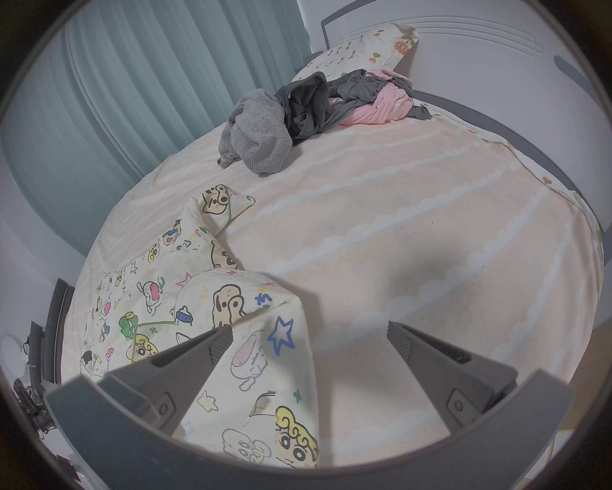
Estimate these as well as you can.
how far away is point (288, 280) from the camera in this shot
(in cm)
About 14.6cm.
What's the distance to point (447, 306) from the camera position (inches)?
Roughly 3.9in from the viewpoint.
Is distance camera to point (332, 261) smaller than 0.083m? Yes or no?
No.
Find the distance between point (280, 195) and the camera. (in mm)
Somewhere near 217mm.
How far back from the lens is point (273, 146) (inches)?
Somewhere near 9.0in.
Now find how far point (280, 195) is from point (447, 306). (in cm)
Straight line: 22.0cm.
